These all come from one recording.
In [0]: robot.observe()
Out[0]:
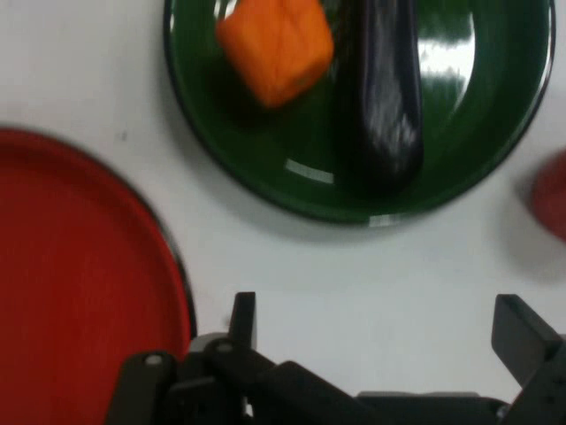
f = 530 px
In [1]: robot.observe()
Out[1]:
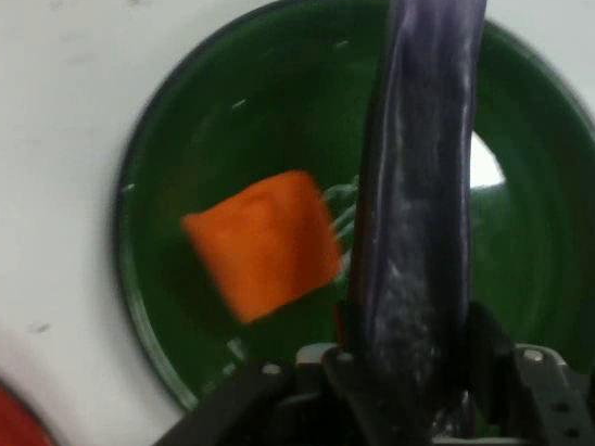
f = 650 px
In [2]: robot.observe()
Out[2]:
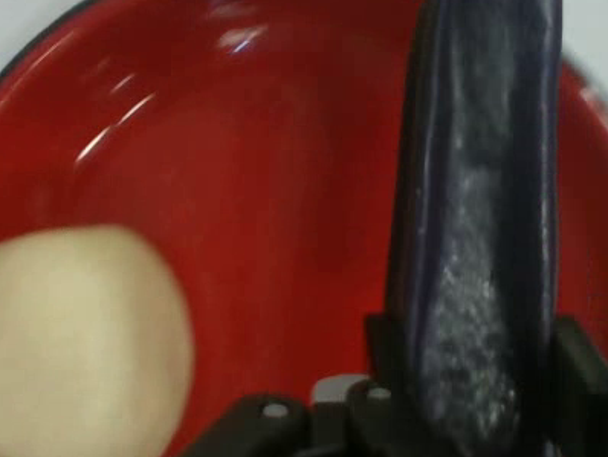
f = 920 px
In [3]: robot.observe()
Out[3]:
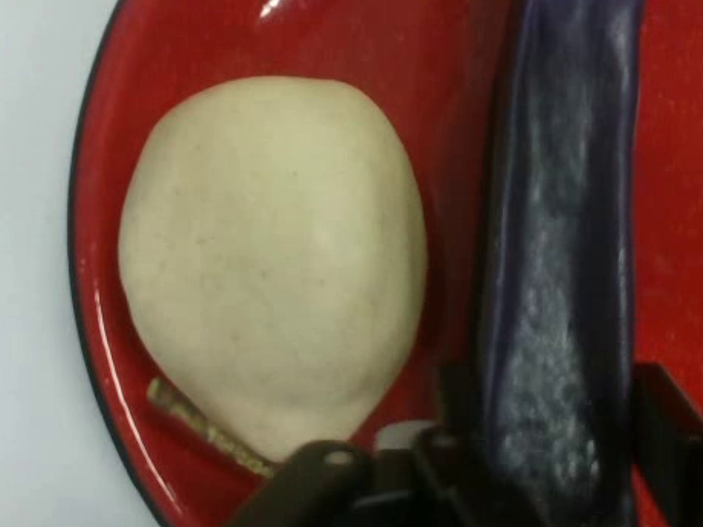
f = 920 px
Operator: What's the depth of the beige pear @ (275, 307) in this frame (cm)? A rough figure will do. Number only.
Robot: 20
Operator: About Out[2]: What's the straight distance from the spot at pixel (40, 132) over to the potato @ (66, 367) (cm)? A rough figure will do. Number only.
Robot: 9
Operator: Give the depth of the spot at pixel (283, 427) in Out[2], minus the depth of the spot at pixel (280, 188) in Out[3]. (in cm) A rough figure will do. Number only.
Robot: -6
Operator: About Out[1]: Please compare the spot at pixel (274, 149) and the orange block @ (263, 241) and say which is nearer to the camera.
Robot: orange block @ (263, 241)
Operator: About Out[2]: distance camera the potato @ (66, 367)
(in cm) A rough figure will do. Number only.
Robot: 27
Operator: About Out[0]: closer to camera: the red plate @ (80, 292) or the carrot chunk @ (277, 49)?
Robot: carrot chunk
